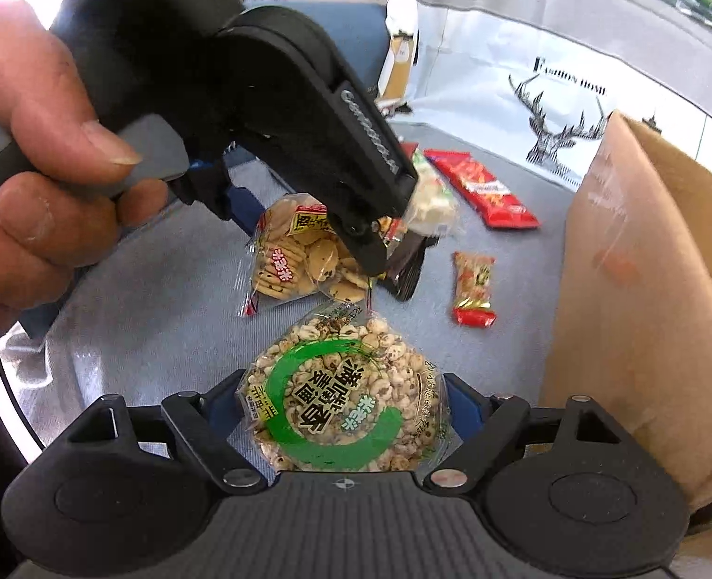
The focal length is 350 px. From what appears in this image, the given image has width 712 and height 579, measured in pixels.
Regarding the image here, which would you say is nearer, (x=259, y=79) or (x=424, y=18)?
(x=259, y=79)

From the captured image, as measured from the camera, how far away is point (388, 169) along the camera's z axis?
10.9 centimetres

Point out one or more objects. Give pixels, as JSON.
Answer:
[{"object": "green ring label", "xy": [340, 402]}]

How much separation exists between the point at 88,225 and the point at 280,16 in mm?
82

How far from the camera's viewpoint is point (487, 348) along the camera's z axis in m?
0.206

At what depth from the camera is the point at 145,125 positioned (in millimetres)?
85

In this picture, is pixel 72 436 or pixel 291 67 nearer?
pixel 72 436

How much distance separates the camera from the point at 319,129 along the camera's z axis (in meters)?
0.099

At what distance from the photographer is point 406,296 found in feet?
0.724

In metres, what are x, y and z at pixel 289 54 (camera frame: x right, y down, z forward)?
(-0.017, -0.061, 0.075)

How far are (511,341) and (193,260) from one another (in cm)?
22.0

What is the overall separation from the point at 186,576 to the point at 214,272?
0.210 metres

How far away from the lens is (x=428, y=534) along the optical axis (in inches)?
1.69

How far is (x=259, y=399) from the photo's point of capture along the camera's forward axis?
0.354 ft

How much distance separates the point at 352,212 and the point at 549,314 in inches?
7.04

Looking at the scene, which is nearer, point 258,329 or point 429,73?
point 258,329

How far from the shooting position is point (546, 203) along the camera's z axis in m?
0.335

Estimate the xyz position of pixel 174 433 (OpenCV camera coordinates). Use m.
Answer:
(-0.043, 0.034, 0.070)
